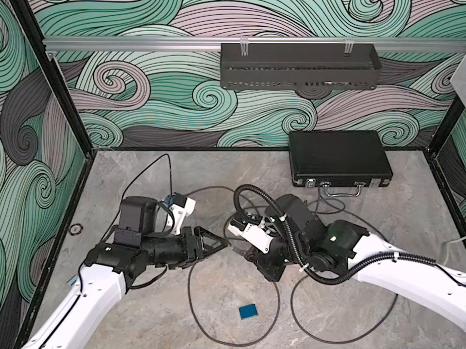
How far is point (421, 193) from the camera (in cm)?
112.5
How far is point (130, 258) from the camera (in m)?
0.577
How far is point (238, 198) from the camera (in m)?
0.629
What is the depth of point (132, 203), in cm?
63.3
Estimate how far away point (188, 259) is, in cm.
67.5
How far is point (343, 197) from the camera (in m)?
1.110
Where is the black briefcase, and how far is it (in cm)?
(308, 150), 122.5 cm
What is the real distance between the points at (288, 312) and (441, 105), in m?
0.817
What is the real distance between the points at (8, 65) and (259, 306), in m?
0.838
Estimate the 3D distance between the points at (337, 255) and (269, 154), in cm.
71.7
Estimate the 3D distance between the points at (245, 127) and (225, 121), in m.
0.069
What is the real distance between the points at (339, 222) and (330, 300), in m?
0.387
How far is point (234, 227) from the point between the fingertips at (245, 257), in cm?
11.8
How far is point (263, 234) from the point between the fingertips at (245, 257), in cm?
12.1
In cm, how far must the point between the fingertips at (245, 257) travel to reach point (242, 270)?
18.4
